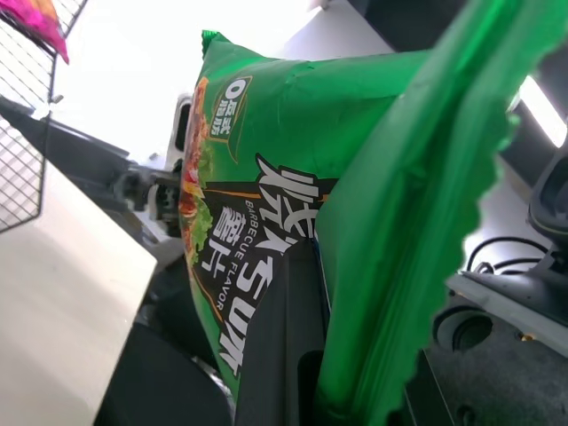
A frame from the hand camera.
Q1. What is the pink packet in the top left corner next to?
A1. The black wire mesh

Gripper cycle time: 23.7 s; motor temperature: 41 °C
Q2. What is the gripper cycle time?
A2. 23.7 s

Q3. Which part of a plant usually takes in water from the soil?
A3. The roots

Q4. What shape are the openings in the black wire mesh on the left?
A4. The openings in the wire mesh are small and four-sided, forming a grid.

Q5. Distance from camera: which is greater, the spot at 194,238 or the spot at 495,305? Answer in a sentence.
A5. It would be the spot at 495,305.

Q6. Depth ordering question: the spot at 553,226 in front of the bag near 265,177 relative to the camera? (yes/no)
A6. No.

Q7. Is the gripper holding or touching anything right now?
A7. Yes, it is holding a green snack bag with barbecue flavor printed on it.

